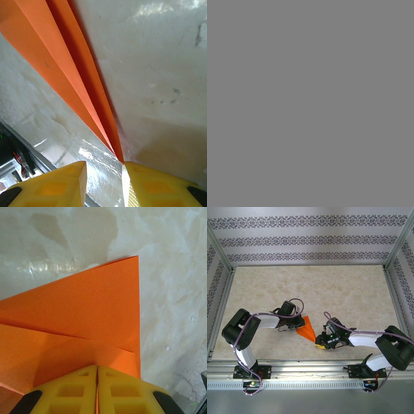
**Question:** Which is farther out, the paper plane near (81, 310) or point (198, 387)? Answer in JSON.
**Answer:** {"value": "point (198, 387)"}

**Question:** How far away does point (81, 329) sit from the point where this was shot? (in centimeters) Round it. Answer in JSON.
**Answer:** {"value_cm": 8}

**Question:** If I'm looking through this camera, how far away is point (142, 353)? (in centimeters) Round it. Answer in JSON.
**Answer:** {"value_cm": 13}

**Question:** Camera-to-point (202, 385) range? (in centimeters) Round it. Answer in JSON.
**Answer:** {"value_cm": 32}

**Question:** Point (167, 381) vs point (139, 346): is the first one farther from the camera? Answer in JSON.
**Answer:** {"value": true}

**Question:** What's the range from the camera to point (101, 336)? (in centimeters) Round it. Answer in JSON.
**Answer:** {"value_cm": 9}

